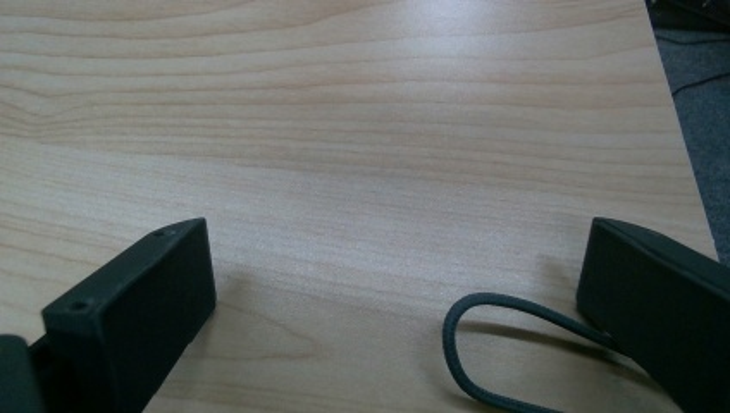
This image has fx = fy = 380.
Tell me the distance from the camera to pixel x=81, y=178. Give it in m. 0.116
In this picture, how far from the camera is pixel x=481, y=160? Give it in m. 0.116
Depth reading at pixel x=431, y=80? Give it in m. 0.131
How much farther from the camera is pixel x=379, y=114 than pixel x=252, y=372? Give it in m. 0.034
What is the distance between the camera and pixel x=295, y=117? Give it in m. 0.125
Give me the depth of pixel x=350, y=97. Give it in m. 0.128
